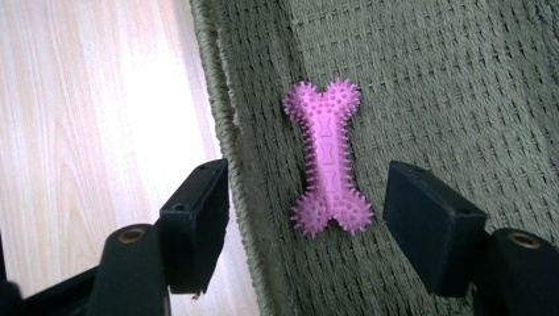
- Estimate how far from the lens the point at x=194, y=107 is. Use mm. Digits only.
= 254
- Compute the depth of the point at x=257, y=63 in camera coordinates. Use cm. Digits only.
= 25.1
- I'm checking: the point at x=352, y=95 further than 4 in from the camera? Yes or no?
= Yes
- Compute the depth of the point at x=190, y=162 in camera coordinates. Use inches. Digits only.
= 9.8
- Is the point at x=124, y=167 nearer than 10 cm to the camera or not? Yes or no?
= No
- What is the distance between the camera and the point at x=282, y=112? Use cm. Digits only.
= 24.4
